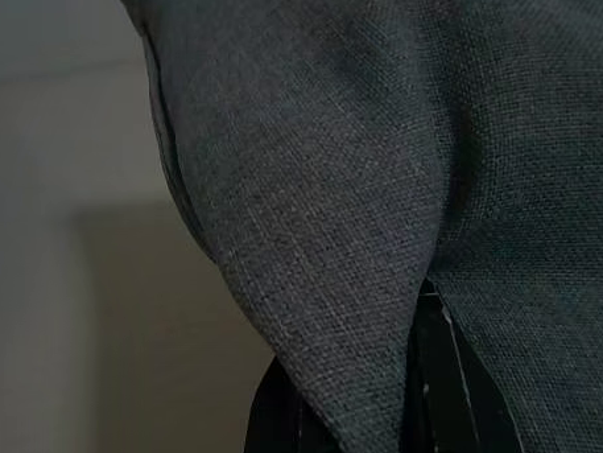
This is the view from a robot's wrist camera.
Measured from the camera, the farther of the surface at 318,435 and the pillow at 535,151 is the pillow at 535,151.
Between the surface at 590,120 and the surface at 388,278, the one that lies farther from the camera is the surface at 590,120.
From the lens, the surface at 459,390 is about 7.0cm away.
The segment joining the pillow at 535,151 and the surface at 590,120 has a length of 1.2cm.
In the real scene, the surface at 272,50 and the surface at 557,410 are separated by 8.9cm, point to point.
